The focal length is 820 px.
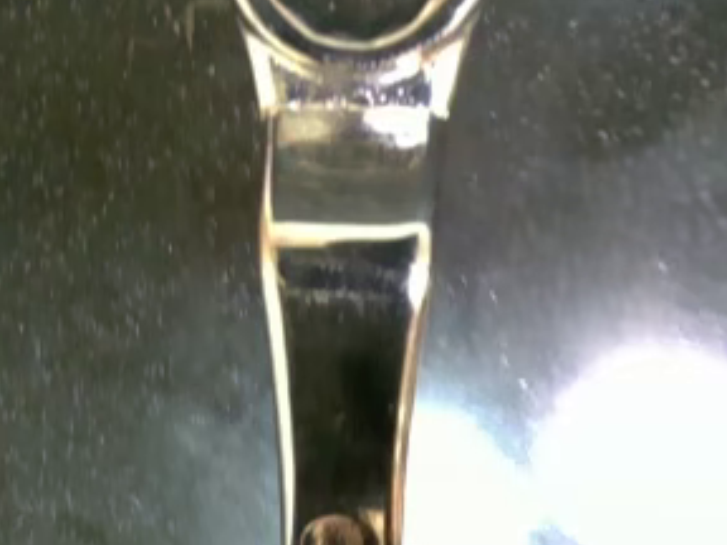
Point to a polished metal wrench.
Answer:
[342,339]

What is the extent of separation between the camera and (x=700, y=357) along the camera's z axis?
237 millimetres

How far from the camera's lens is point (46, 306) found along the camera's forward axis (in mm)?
240

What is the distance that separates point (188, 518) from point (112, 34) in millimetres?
145

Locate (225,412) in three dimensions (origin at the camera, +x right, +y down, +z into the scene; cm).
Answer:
(-4.1, 4.2, 24.1)

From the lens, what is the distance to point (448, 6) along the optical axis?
0.752 ft

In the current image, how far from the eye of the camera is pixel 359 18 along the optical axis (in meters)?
0.230

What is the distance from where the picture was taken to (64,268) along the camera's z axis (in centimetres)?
23.9

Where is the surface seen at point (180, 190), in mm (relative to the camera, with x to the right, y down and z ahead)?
(-53, -24, 236)

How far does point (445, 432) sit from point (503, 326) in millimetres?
36

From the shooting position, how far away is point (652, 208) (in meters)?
0.233

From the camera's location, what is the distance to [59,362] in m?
0.242

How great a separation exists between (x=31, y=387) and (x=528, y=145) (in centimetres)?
16.3

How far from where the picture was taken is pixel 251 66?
23.2 centimetres

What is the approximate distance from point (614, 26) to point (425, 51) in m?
0.051
